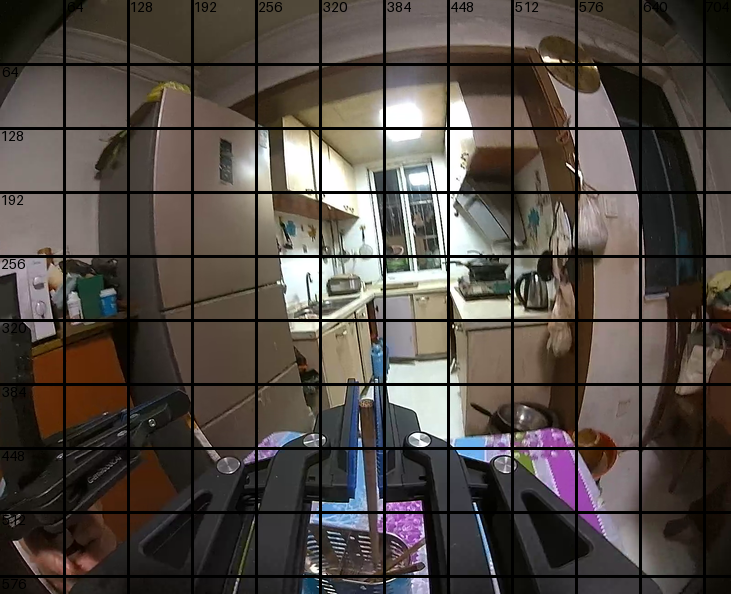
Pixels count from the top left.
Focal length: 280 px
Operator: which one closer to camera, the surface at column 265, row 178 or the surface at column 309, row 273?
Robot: the surface at column 265, row 178
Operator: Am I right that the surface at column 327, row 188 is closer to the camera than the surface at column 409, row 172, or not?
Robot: yep
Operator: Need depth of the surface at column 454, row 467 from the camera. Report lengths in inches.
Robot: 2.6 inches
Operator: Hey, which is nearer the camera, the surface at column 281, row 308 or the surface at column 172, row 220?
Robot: the surface at column 172, row 220
